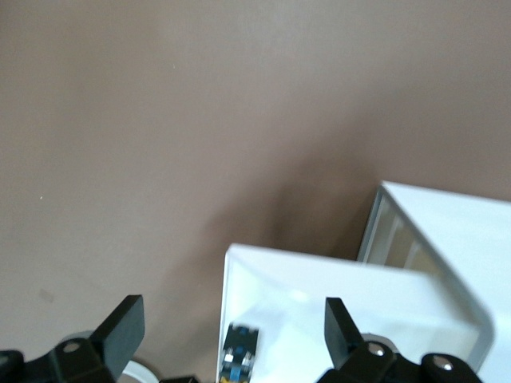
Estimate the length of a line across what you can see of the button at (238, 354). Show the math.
Physical span ≈ 2.9 cm
Edge pixels: (223, 352), (254, 357)
Span in pixels = √((254 - 223)² + (357 - 352)²) = 31 px
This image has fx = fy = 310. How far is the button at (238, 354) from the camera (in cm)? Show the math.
Depth = focal length × physical span / span in pixels = 310 × 2.9 / 31 = 29.0 cm
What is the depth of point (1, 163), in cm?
49.7
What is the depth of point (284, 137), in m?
0.436
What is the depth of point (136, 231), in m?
0.518
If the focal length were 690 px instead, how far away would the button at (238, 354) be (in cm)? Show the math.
Depth = focal length × physical span / span in pixels = 690 × 2.9 / 31 = 64.5 cm
